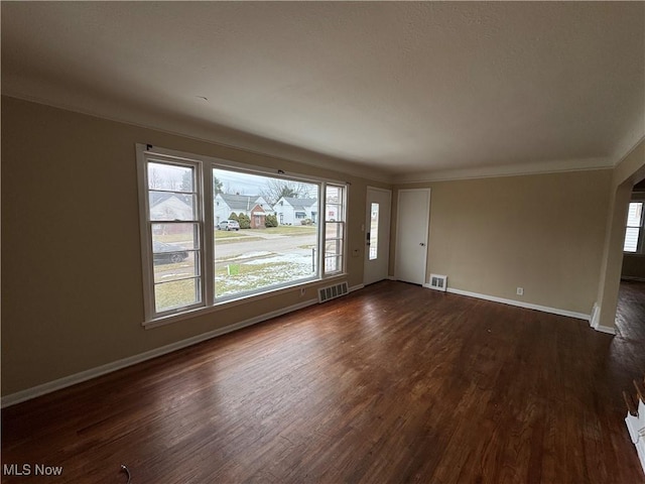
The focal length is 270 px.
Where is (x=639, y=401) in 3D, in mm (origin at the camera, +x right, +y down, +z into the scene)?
(2263, 1140, 1934)

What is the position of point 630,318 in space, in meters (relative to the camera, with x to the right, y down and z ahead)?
(4.76, 1.18, 4.19)

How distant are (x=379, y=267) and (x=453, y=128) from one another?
147 inches

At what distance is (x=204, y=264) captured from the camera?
10.3ft

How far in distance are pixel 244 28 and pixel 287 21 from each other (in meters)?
0.24

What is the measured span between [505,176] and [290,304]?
4.22 metres

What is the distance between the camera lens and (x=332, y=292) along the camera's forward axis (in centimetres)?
485

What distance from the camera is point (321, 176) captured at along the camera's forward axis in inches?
178

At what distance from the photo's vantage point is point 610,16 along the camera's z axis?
1.22 metres

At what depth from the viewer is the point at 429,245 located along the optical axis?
5.65 metres

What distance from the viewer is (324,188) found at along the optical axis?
4.58 m

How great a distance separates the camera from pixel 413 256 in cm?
593

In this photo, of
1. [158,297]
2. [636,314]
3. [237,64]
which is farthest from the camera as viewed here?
[636,314]

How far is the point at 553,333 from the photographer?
3574 mm

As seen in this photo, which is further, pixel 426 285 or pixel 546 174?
pixel 426 285

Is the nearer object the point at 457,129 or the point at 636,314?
the point at 457,129

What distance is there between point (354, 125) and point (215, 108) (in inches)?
53.6

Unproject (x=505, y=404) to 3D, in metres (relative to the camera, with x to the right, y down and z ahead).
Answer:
(1.48, 1.32, 2.19)

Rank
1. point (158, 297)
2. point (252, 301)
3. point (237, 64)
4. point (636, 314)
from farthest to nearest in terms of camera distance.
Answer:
point (636, 314)
point (252, 301)
point (158, 297)
point (237, 64)

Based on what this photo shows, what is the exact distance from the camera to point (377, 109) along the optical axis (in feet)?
7.85

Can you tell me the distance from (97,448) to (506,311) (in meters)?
5.17

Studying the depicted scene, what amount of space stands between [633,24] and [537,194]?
3.73 m
